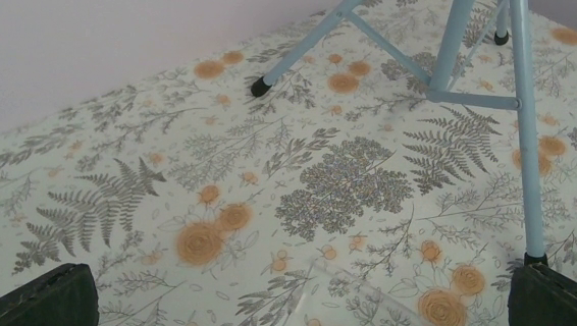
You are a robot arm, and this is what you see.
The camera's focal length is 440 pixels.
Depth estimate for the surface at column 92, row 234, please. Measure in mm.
425 millimeters
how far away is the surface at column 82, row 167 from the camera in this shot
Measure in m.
0.479 meters
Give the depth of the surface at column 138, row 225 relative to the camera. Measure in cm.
43.1 centimeters
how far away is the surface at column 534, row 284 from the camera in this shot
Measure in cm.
8.6 centimeters
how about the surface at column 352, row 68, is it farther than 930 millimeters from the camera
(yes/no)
No
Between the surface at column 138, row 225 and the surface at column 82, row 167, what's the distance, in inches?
4.2 inches
